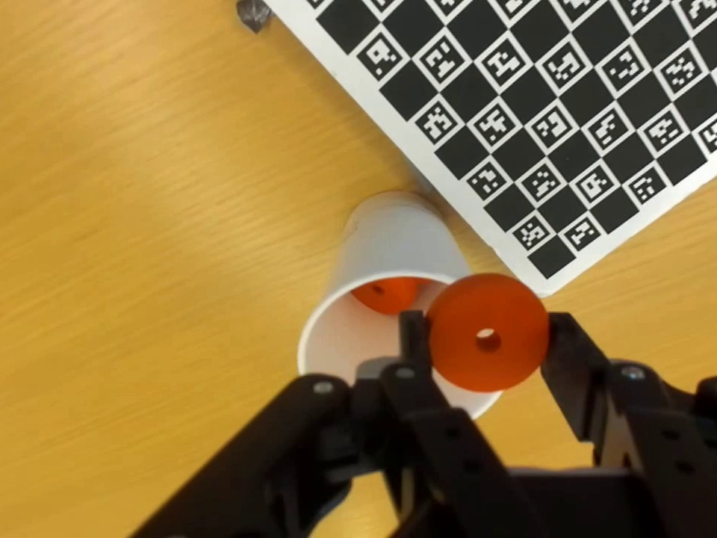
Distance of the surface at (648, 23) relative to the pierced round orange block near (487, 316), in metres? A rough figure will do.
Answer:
That's roughly 0.18 m.
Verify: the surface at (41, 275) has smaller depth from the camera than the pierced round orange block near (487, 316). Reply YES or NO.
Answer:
NO
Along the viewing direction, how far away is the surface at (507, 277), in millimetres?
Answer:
It's 155 mm away.
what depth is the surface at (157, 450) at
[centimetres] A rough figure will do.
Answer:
Roughly 41 cm.
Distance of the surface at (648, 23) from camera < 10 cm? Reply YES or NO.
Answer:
NO
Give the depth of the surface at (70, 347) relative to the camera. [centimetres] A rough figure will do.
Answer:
Around 36 cm.
